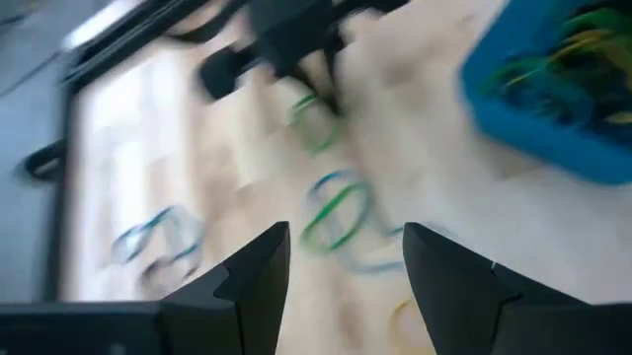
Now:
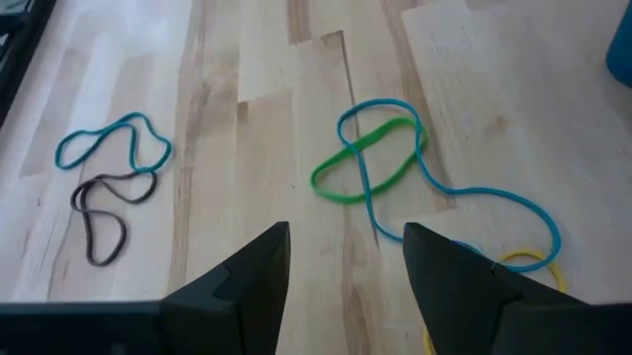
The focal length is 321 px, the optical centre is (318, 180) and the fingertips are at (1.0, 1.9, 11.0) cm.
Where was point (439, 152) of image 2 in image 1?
[381, 202]
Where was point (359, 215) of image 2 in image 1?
[335, 259]
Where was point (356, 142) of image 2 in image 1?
[326, 205]
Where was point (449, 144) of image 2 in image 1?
[386, 195]
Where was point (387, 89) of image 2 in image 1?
[339, 162]
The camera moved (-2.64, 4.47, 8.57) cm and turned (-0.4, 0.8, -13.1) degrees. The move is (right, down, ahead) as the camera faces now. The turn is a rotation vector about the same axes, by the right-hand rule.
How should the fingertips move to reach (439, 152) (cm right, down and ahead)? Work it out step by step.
In image 1: (381, 202)
Lens distortion: small
With the camera's turn undone = (381, 202) rotated by (0.4, -0.8, 13.1) degrees = (370, 213)
Disparity in x = 370 - 439 = -69 px
Pixels from centre = 370 - 318 = 52 px
Depth = (focal length * move right - pixels from centre * move ahead) / disparity = (321 * (-2.64) - 52 * 8.57) / (-69) = (-847.44 - 445.64) / (-69) = -1293.08 / (-69) = 18.7 cm
Right of the camera = (x - centre x) * depth / focal length = (439 - 318) * 18.7 / 321 = 7.0 cm
Down from the camera = (y - centre y) * depth / focal length = (152 - 180) * 18.7 / 321 = -1.6 cm
Offset = (right, down, depth) - fingertips = (7.0, -1.6, 18.7) - (1.0, 1.9, 11.0) = (6.0, -3.5, 7.7) cm
Between the fingers? no
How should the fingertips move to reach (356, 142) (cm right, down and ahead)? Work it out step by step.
In image 1: (326, 205)
Lens distortion: small
With the camera's turn undone = (326, 205) rotated by (0.4, -0.8, 13.1) degrees = (316, 203)
Disparity in y = 203 - 142 = 61 px
Pixels from centre = 203 - 180 = 23 px
Depth = (focal length * move down - pixels from centre * move ahead) / disparity = (321 * 4.47 - 23 * 8.57) / 61 = (1434.87 - 197.11) / 61 = 1237.76 / 61 = 20.3 cm
Right of the camera = (x - centre x) * depth / focal length = (356 - 318) * 20.3 / 321 = 2.4 cm
Down from the camera = (y - centre y) * depth / focal length = (142 - 180) * 20.3 / 321 = -2.4 cm
Offset = (right, down, depth) - fingertips = (2.4, -2.4, 20.3) - (1.0, 1.9, 11.0) = (1.4, -4.3, 9.3) cm
Between the fingers? no
